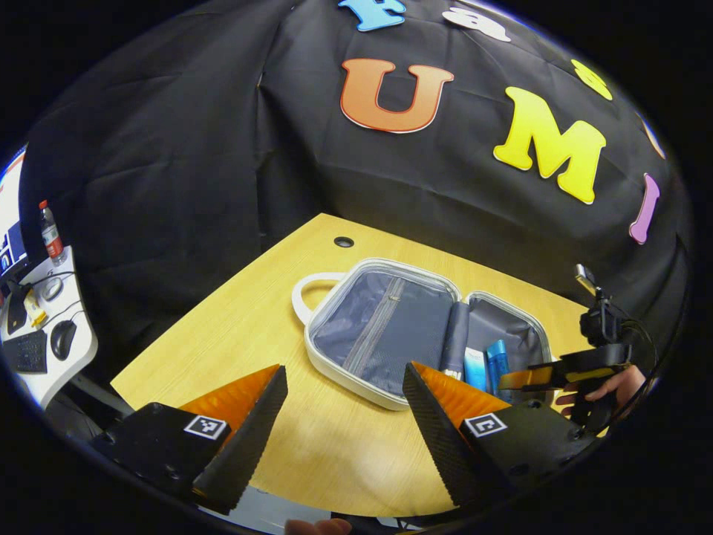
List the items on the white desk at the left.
Keyboard, computer mouse, bottle with a red cap, cables
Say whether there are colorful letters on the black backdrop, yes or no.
Yes
camera to the bottle @ (497, 362) distance pls
0.314 meters
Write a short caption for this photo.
Grippers around an open case on a table
